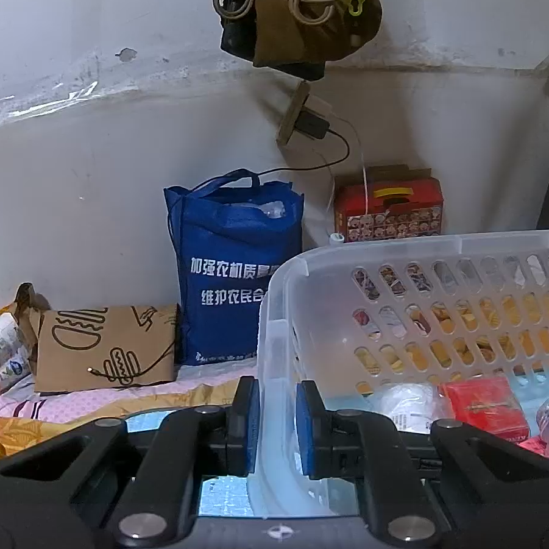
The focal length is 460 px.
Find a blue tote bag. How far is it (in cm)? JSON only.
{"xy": [234, 276], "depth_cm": 84.7}
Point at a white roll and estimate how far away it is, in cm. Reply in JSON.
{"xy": [407, 404], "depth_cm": 24.0}
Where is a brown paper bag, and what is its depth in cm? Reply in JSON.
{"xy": [106, 350], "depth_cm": 89.0}
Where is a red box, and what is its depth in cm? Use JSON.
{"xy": [487, 404], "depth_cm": 24.7}
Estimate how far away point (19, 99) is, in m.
0.737
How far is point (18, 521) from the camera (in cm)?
5.5
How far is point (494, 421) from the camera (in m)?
0.232
